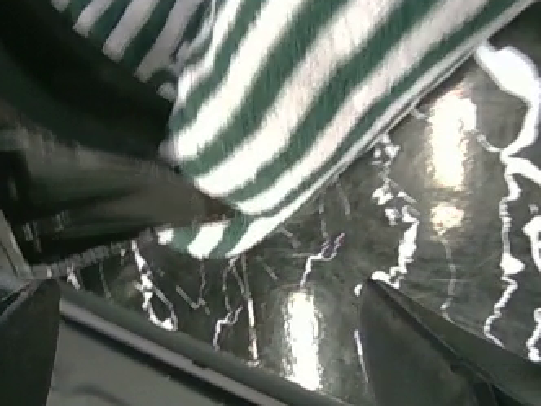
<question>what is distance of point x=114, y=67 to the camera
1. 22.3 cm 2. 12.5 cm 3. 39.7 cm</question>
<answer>1. 22.3 cm</answer>
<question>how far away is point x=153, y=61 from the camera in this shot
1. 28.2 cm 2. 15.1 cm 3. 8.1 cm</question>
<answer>1. 28.2 cm</answer>
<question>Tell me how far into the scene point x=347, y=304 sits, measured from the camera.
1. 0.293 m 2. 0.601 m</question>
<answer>1. 0.293 m</answer>
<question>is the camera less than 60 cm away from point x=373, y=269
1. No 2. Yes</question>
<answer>2. Yes</answer>
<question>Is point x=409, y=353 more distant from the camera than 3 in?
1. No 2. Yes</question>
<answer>2. Yes</answer>
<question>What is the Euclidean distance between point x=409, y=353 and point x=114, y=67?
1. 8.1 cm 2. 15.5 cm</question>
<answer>2. 15.5 cm</answer>
